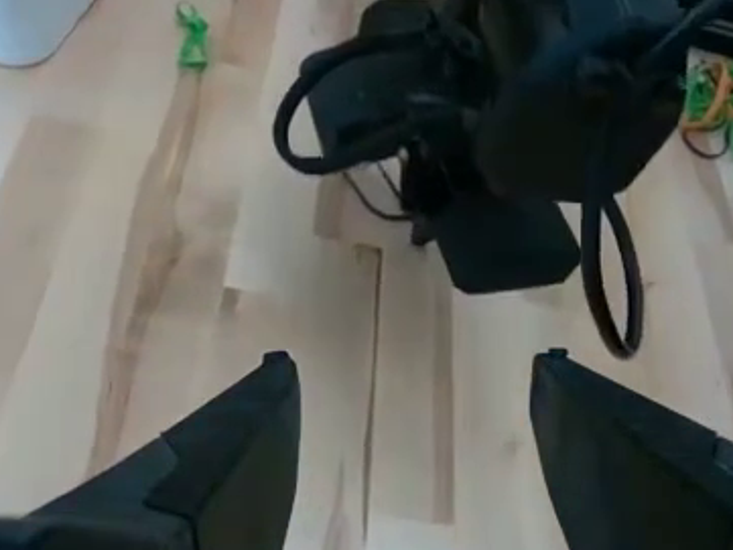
Which is nearer to us in this shot, the surface at [163, 88] or the surface at [267, 404]?
=> The surface at [267, 404].
What's the distance to the surface at [378, 548] from the camera position?
=> 30.8 centimetres.
Please report the distance between the lens and the surface at [53, 473].
=> 29.1 centimetres.
which is deeper the surface at [114, 108] or the surface at [220, 490]
=> The surface at [114, 108].
Let me know the depth of the surface at [289, 82].
=> 45.2 centimetres.
Could you work out the distance between the surface at [220, 490] and the surface at [378, 548]?
=> 26.7 centimetres.
The surface at [53, 473] is how far from the surface at [267, 404]?
=> 25.3 centimetres.
